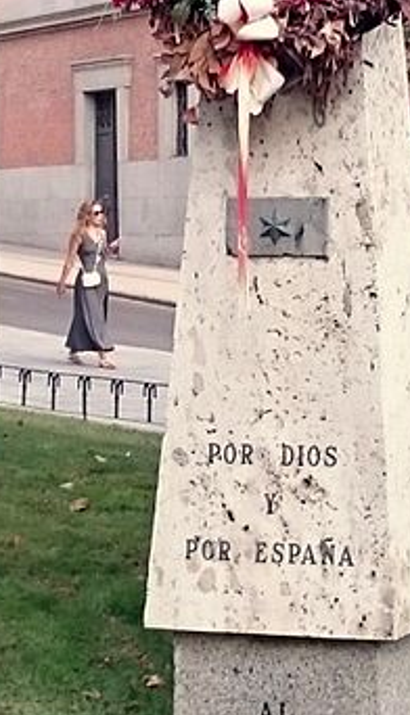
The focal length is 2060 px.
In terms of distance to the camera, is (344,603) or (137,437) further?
(137,437)

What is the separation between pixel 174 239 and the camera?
34186mm

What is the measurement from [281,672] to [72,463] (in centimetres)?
703

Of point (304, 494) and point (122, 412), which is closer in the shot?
point (304, 494)

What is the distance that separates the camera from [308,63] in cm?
476

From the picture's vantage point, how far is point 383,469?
4.83m

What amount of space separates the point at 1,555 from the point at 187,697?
411 centimetres

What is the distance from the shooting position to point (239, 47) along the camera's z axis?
15.7 ft

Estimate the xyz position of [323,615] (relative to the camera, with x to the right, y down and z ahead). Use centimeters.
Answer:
(28, 62, 490)

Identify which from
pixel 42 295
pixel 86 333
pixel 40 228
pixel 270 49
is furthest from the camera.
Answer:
pixel 40 228

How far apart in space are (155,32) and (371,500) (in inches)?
48.5

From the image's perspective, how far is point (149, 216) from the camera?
3458cm

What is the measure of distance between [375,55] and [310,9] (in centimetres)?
31

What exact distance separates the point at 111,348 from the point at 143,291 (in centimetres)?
788

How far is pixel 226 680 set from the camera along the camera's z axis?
5050 millimetres

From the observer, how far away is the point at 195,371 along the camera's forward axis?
5002 mm

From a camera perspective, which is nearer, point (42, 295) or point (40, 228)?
point (42, 295)

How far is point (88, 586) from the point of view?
866 centimetres

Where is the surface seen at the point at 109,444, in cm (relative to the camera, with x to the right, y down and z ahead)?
(-61, 55, 1319)

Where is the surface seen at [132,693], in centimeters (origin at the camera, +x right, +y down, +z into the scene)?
(-25, 117, 719)

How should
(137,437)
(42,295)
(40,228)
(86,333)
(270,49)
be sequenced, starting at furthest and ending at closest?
(40,228), (42,295), (86,333), (137,437), (270,49)

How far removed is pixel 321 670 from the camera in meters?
4.97

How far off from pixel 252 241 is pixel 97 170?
31.8 m
